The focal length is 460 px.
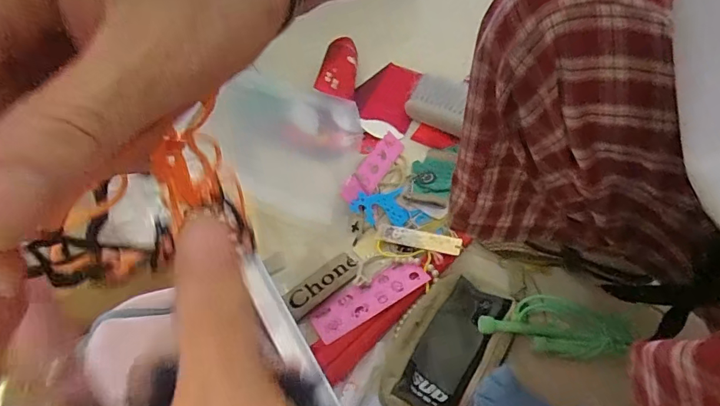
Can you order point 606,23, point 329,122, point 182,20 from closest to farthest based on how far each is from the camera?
point 182,20 < point 606,23 < point 329,122

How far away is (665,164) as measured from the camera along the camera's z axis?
32.5cm

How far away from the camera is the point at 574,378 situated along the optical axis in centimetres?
53.3

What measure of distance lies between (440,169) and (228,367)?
0.620 meters

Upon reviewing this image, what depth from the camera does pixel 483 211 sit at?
51.6 centimetres

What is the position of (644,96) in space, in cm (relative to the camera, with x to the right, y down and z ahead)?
(19.3, -7.2, 29.8)

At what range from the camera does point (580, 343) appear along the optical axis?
0.541 m

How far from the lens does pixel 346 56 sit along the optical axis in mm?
836

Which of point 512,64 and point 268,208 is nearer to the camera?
point 512,64

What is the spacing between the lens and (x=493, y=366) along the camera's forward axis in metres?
0.549

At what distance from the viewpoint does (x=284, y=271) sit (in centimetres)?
64.0

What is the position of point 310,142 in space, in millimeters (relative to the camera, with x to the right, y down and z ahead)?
(-82, -102, 771)

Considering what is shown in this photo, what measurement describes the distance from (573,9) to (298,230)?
45.1cm

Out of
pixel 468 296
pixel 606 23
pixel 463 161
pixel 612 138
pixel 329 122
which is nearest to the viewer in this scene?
pixel 606 23

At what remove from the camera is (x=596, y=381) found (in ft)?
1.725

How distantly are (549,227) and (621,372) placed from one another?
7.28 inches

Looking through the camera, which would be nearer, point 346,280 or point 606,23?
point 606,23

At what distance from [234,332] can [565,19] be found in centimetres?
27.1

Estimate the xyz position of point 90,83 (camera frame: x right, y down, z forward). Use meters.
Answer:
(-0.063, -0.028, 0.110)

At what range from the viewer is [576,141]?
317 millimetres

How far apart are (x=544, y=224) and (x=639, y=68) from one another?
0.273 metres

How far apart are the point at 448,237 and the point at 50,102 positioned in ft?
1.897

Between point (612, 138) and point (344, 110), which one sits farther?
point (344, 110)
